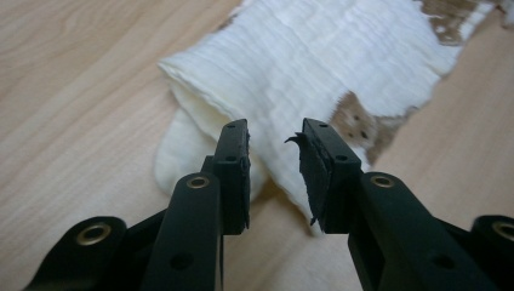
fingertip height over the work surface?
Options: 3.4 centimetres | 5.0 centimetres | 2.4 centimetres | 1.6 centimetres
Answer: 3.4 centimetres
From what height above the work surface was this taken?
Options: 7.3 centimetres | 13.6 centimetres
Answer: 13.6 centimetres
